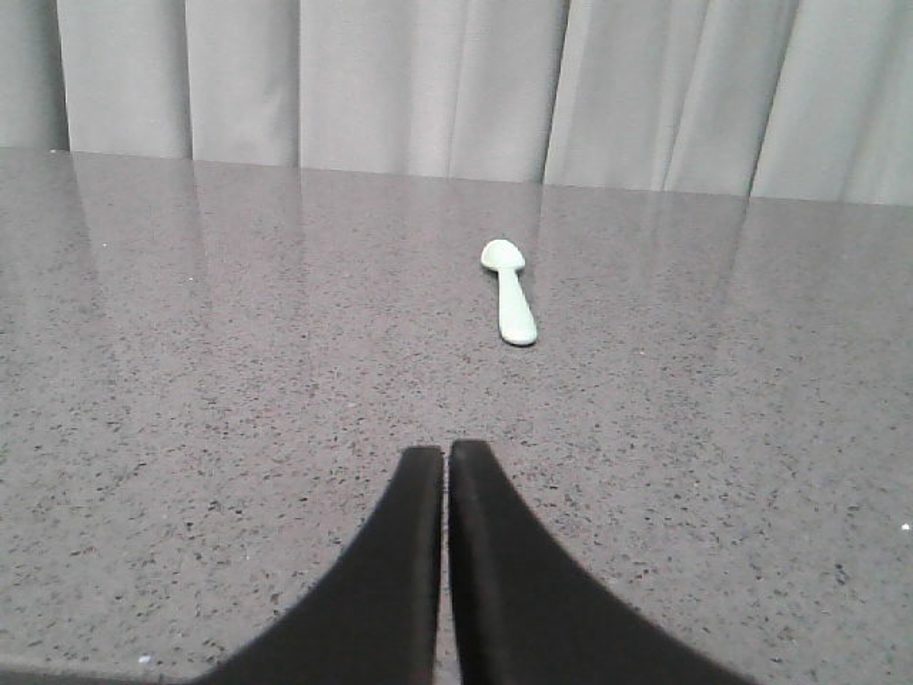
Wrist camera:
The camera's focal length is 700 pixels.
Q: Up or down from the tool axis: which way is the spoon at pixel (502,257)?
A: down
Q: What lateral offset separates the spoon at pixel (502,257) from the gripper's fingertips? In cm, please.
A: right by 5.3 cm
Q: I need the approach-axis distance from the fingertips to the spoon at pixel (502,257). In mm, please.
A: about 401 mm
